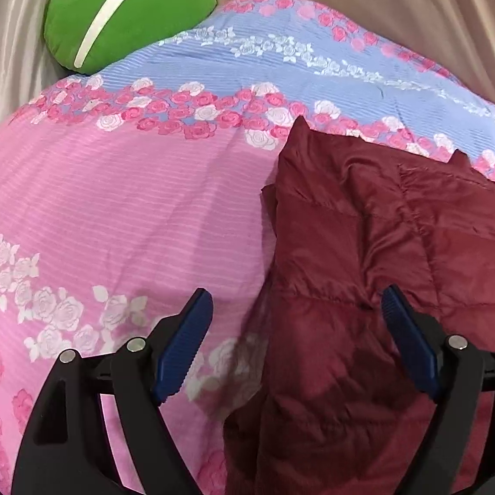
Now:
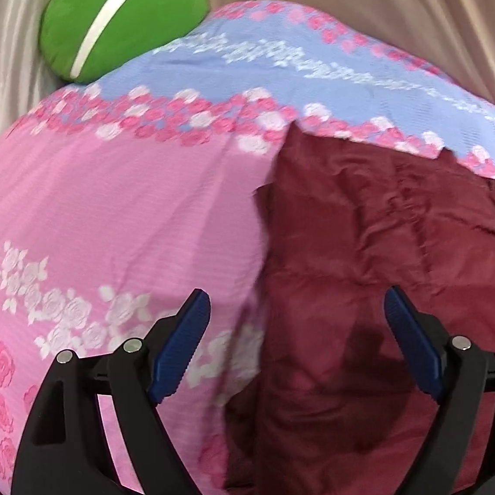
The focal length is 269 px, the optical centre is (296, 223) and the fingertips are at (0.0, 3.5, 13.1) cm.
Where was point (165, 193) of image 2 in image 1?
[166, 188]
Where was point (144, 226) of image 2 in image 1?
[142, 223]
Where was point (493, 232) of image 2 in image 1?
out of view
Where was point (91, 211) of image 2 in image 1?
[87, 206]
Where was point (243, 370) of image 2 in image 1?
[246, 383]
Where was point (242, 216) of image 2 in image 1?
[246, 215]
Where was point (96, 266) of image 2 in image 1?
[91, 264]
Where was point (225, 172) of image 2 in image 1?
[230, 168]
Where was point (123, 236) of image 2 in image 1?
[120, 233]
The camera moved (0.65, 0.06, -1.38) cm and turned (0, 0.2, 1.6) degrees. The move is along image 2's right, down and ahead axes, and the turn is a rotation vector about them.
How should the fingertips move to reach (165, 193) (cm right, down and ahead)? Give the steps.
In image 1: (166, 188)
Lens distortion: too large to triangulate
Estimated depth ≈ 22.7 cm
Right of the camera ≈ -12.1 cm
Down from the camera ≈ -2.8 cm
Offset = (right, down, depth) − fingertips = (-12.1, -2.8, 22.7) − (0.0, 3.5, 13.1) = (-12.1, -6.3, 9.6) cm
Between the fingers? no
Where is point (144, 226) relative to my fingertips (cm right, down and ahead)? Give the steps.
In image 1: (142, 223)
Lens distortion: too large to triangulate
Estimated depth ≈ 20.1 cm
Right of the camera ≈ -12.8 cm
Down from the camera ≈ 0.2 cm
Offset = (right, down, depth) − fingertips = (-12.8, 0.2, 20.1) − (0.0, 3.5, 13.1) = (-12.8, -3.3, 7.0) cm
Between the fingers? no
